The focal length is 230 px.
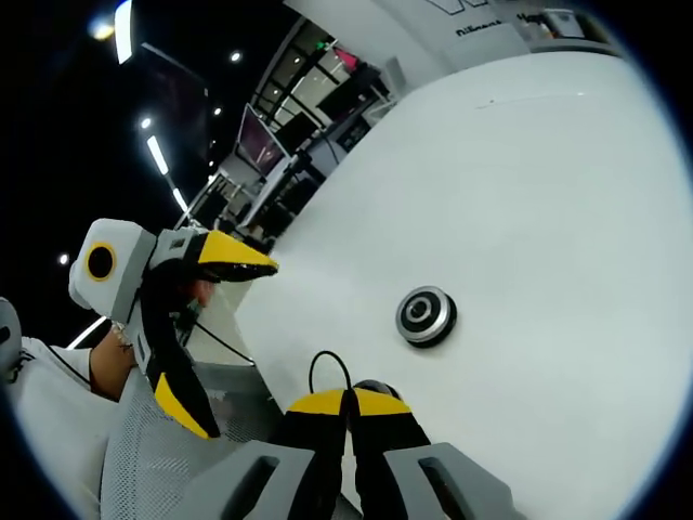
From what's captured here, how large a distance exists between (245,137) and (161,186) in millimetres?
3793

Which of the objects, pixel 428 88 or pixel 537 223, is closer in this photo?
pixel 537 223

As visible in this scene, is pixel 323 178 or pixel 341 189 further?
pixel 323 178

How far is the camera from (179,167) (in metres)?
2.987

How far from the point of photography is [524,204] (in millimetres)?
150

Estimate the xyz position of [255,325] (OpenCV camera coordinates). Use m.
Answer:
(-0.172, 0.092, 0.384)

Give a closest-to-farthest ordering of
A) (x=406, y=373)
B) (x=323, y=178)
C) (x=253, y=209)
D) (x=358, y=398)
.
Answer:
(x=358, y=398), (x=406, y=373), (x=253, y=209), (x=323, y=178)

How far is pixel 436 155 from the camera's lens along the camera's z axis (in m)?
0.293

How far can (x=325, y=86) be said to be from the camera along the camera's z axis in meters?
2.548

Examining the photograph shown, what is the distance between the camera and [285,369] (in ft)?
0.818

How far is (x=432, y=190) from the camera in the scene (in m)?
0.254

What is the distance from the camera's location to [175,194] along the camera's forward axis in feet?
11.312

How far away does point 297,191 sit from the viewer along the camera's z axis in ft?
8.245

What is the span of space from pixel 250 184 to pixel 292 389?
5212 millimetres

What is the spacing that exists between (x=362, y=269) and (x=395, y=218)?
77mm

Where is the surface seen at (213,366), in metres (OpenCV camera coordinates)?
(-0.196, 0.132, 0.269)

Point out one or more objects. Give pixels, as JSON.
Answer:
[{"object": "rubber ring", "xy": [323, 354]}]

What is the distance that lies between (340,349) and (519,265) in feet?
0.559
